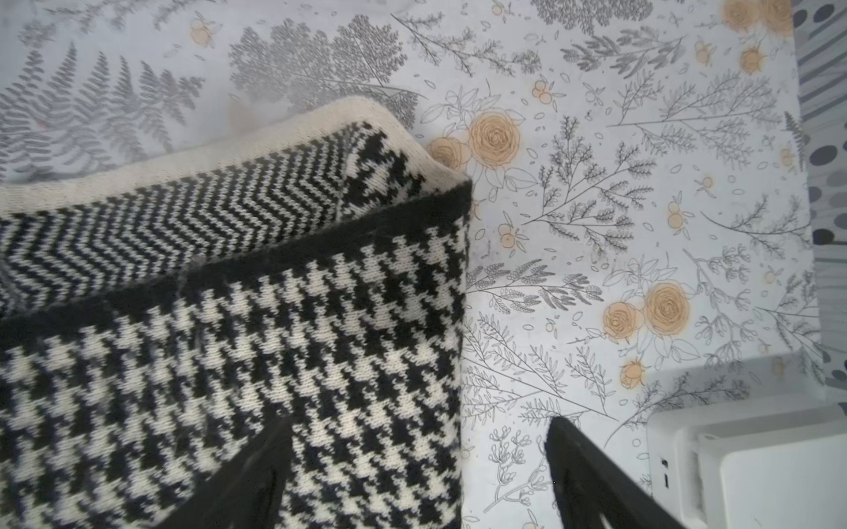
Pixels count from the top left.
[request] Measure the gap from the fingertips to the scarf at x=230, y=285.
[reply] Around 149 millimeters, I'd say.
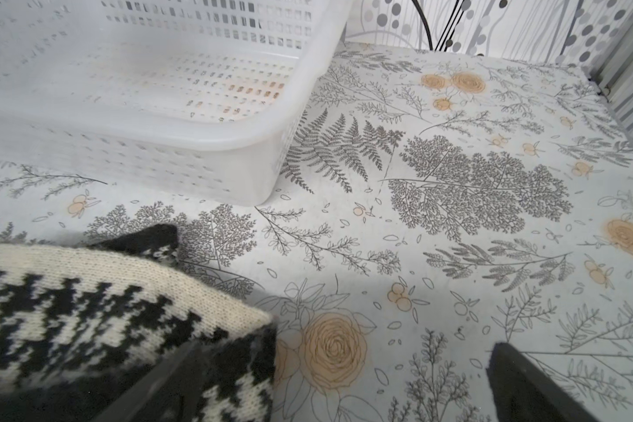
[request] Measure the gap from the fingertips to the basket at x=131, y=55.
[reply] Around 395 millimeters, I'd say.
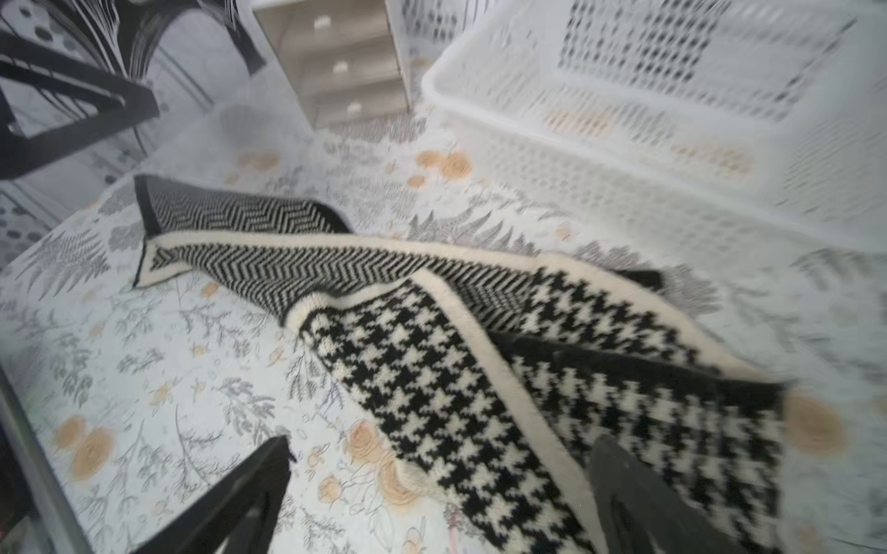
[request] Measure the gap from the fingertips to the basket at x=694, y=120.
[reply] Around 449 millimeters, I'd say.
